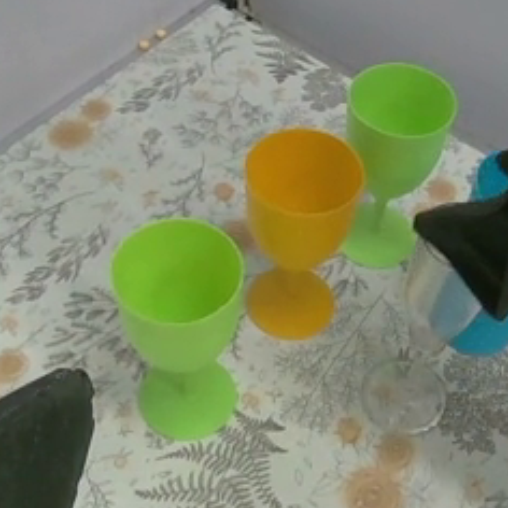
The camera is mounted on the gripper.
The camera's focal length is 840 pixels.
[request] The green plastic goblet at [177, 270] doesn't move. Which direction in the frame, up or down, does the orange goblet at [306, 179] have to travel to reach it?
[reply] Down
[request] From the camera's view, to reach the orange goblet at [306, 179], which way must the green plastic goblet at [177, 270] travel horizontally?
[reply] Right
[request] Is the 10 centimeters opening of the gripper too small for the green plastic goblet at [177, 270]? True or false?
[reply] False
